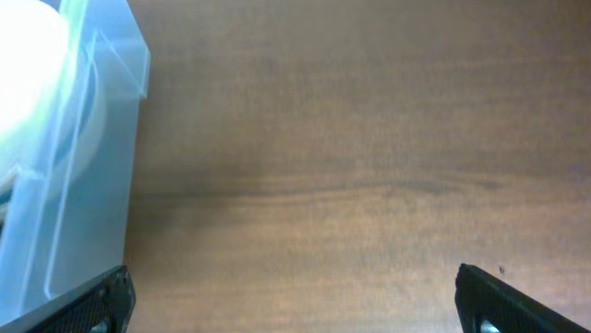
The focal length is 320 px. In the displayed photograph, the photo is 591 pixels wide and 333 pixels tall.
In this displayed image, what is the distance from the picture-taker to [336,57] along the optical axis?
13.75 inches

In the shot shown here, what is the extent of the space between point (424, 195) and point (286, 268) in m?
0.136

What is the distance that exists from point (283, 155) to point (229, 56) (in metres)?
0.136

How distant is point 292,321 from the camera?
0.818 ft

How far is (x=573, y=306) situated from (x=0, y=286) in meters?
0.366

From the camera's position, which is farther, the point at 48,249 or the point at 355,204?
the point at 355,204

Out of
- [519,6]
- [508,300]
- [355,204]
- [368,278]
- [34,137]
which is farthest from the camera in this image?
[519,6]

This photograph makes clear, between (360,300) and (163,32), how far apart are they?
35.4 cm

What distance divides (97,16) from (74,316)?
24.9 cm

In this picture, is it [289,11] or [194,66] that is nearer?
[194,66]

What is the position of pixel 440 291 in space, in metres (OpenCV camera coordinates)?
(0.114, 0.099, 0.256)

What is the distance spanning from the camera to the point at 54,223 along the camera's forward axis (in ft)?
0.599

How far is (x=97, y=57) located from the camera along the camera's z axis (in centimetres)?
24.3

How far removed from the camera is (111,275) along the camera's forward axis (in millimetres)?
84

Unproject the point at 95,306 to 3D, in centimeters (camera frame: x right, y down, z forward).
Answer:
(-4.9, 3.4, 7.6)

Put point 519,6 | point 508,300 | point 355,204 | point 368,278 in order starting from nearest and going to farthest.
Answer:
point 508,300, point 368,278, point 355,204, point 519,6

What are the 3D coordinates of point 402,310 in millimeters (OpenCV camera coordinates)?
(83, 112, 251)

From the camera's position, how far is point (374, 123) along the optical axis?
0.316 metres

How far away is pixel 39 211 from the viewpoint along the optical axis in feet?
0.515

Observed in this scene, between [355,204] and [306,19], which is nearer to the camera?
[355,204]

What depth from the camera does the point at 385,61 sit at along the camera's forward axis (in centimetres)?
34.6

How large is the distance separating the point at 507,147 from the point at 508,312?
278 mm

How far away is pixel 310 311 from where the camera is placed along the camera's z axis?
0.252m
